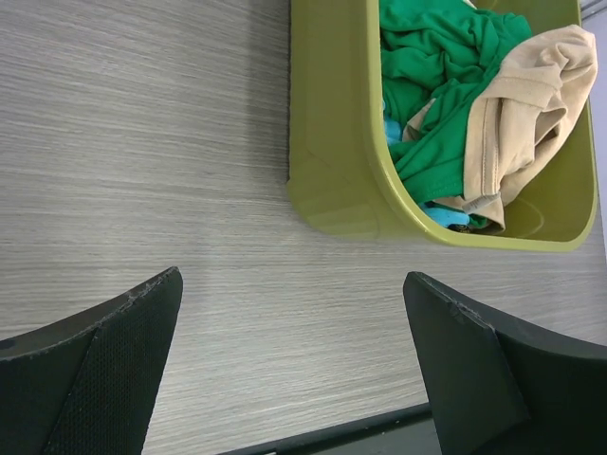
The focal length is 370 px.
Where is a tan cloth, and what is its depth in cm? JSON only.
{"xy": [524, 118], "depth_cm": 29.1}
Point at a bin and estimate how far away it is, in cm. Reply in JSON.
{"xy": [346, 190], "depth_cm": 27.5}
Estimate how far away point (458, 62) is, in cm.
34.0
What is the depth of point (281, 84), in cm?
38.6
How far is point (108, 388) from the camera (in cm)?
9.0
